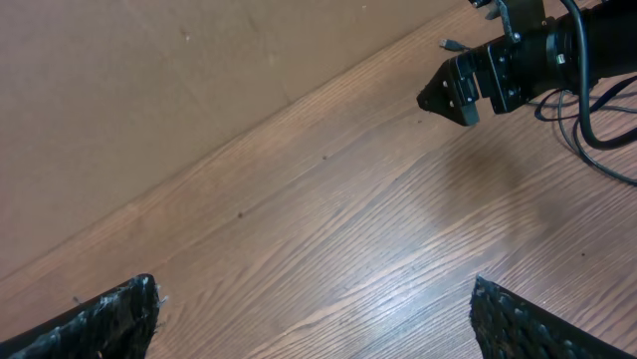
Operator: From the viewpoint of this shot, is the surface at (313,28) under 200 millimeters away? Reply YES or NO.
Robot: NO
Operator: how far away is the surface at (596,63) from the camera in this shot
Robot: approx. 9.6 inches
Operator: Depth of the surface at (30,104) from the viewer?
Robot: approx. 17.6 inches
